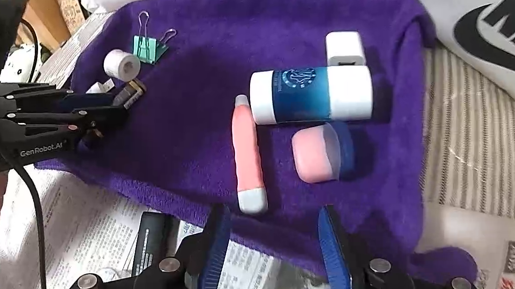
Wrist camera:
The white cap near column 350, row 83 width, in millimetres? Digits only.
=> 26
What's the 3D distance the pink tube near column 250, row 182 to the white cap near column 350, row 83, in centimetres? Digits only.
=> 8.4
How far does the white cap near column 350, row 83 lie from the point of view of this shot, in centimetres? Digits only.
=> 15.9
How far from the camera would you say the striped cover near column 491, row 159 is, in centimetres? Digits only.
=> 15.5
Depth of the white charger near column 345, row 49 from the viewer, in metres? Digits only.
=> 0.186
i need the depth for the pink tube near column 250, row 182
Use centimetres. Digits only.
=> 16.4
